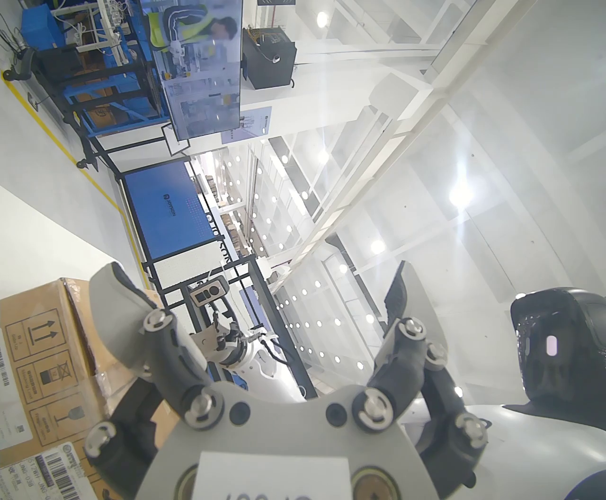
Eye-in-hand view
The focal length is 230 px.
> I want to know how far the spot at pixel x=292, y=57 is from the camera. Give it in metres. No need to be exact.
3.11 metres
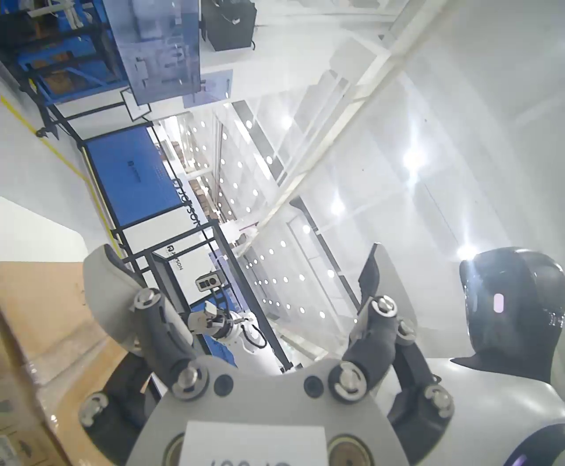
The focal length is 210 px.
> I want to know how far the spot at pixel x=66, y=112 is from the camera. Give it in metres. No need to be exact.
2.43 metres
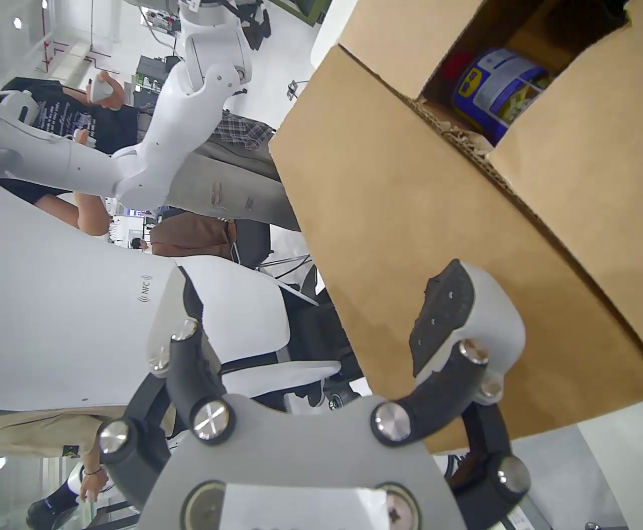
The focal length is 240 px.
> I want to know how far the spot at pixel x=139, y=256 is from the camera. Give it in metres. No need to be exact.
0.33 metres
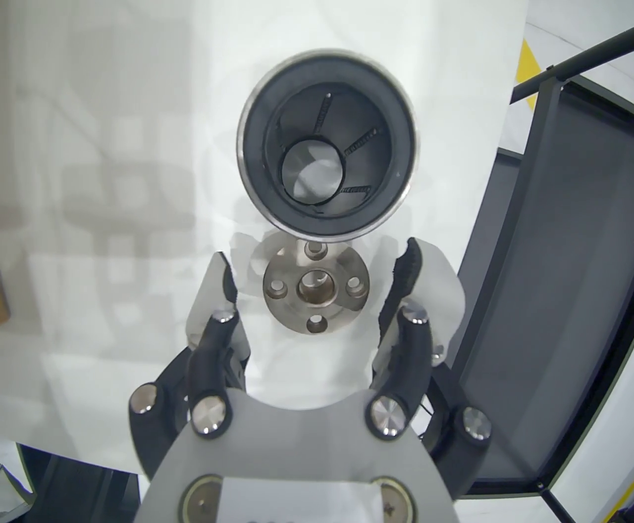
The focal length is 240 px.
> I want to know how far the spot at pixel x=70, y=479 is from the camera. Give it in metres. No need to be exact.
0.47 metres
